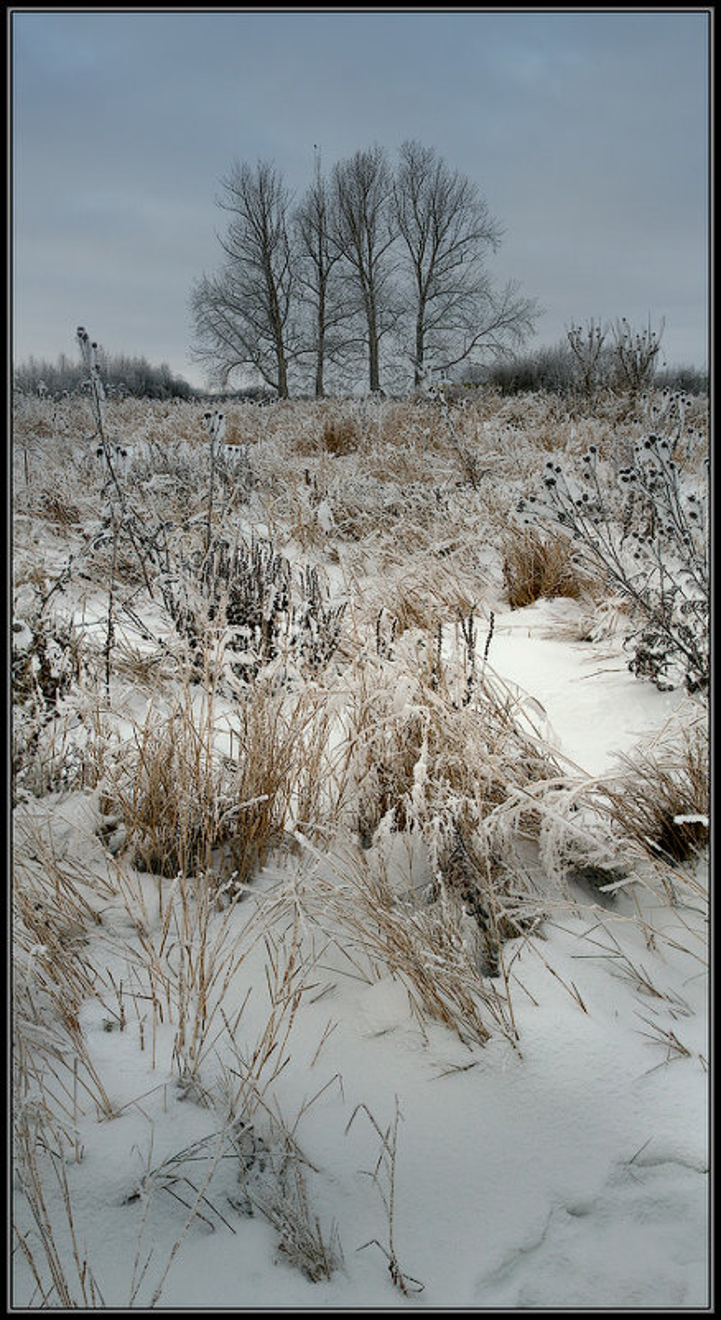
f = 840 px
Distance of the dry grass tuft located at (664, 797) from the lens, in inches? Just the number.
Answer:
80.0
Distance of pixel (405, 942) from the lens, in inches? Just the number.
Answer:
65.6
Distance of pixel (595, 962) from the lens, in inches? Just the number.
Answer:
70.2
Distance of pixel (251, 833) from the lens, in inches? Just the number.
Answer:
81.6
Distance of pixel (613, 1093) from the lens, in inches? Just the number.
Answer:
59.9
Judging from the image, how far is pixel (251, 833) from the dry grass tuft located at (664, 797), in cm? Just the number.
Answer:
101.3
